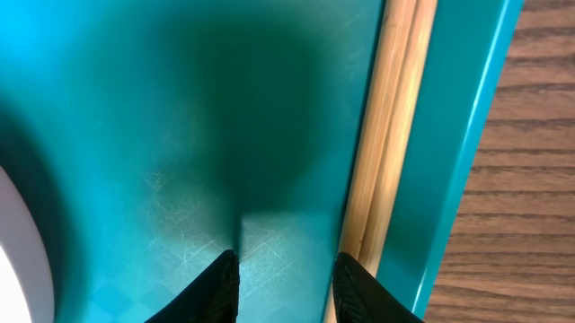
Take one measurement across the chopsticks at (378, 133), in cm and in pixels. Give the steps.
Real size: about 1.4 cm
Endpoints: (362, 130), (408, 139)
Size in pixels = sqrt((408 - 362)^2 + (139 - 130)^2) = 47 px
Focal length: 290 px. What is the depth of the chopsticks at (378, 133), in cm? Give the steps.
Depth = focal length * real size / size in pixels = 290 * 1.4 / 47 = 8.6 cm
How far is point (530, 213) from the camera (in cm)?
10.5
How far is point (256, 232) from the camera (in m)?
0.101
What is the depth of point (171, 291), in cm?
10.8
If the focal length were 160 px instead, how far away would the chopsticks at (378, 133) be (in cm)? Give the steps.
Depth = focal length * real size / size in pixels = 160 * 1.4 / 47 = 4.8 cm
